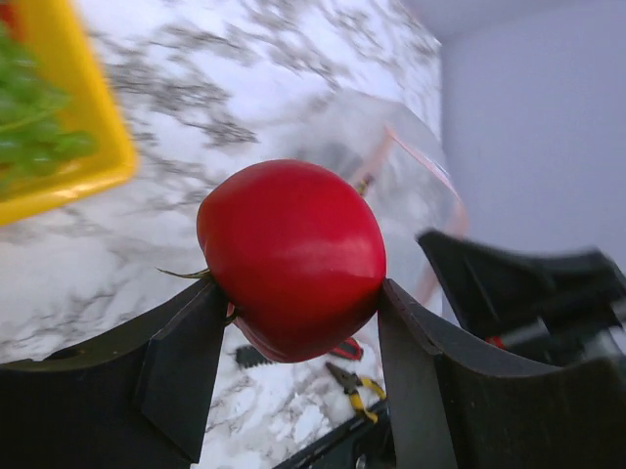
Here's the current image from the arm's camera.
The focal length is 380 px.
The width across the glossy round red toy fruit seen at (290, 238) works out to 5.7 cm.
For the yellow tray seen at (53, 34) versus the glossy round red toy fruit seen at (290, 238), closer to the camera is the glossy round red toy fruit.
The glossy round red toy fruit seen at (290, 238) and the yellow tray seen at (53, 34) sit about 23.3 cm from each other.
